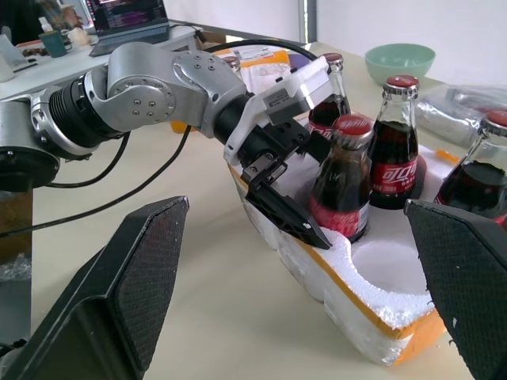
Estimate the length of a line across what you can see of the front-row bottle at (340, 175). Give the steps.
Actual size ≈ 4.4 cm
Opposite edges: (318, 173), (369, 178)
Size in the image = √((369 - 318)² + (178 - 173)²) = 51 px
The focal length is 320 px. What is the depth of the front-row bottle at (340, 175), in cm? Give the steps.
Distance from the camera = focal length × actual size / size in the image = 320 × 4.4 / 51 = 27.6 cm
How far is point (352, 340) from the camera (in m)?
0.27
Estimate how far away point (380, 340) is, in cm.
22.0
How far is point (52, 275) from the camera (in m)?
0.40
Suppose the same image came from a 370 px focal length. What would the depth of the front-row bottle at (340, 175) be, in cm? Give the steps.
Distance from the camera = focal length × actual size / size in the image = 370 × 4.4 / 51 = 31.9 cm
